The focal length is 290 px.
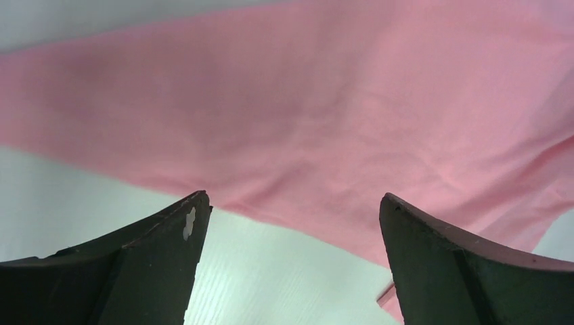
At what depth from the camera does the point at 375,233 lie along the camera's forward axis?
26.9 centimetres

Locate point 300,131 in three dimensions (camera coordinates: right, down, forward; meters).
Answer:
(0.006, -0.021, 0.197)

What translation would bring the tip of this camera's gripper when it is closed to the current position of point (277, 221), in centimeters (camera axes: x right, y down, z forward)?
(-1.1, 2.6, 7.2)

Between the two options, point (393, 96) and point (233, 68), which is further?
point (393, 96)

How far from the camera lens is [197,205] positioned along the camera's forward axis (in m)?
0.131

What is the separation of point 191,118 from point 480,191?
0.293 metres

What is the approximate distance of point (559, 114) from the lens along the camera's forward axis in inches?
11.79

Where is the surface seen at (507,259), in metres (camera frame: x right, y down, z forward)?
(0.050, 0.023, 0.067)

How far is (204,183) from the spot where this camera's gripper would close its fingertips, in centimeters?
6.8

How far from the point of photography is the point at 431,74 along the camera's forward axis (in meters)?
0.217

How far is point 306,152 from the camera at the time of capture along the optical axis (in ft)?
0.675

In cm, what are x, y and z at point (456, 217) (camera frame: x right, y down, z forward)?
(17.3, 5.7, 30.6)

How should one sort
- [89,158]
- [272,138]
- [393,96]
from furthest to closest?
[393,96] > [272,138] > [89,158]

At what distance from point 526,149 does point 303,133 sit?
259mm

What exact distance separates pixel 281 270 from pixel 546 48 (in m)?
0.298

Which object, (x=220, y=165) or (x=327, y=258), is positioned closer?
(x=220, y=165)

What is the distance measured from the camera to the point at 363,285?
0.297m

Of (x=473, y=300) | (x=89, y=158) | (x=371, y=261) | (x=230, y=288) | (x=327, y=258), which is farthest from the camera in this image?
(x=371, y=261)

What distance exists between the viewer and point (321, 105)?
19.5 centimetres

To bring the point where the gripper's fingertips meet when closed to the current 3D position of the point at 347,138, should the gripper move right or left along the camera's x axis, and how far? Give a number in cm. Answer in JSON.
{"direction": "right", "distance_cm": 4.1}

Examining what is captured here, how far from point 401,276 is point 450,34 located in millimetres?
180

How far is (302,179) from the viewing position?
0.700 feet

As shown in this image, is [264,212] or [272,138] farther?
[264,212]

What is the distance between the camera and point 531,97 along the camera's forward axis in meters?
0.271

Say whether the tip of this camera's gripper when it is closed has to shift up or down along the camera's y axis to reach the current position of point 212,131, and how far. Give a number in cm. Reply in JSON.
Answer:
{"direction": "up", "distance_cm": 3.8}

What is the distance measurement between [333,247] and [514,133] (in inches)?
8.29

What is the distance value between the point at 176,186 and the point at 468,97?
0.236 m
